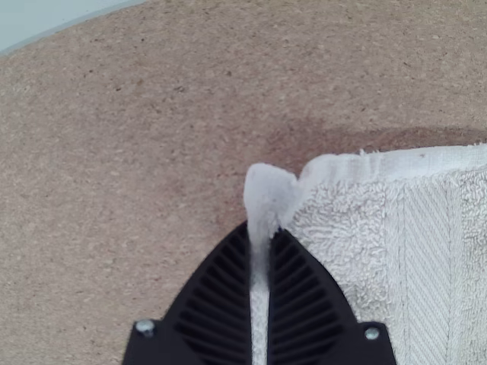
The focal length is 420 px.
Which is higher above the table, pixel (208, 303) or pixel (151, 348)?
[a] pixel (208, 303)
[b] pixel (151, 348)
b

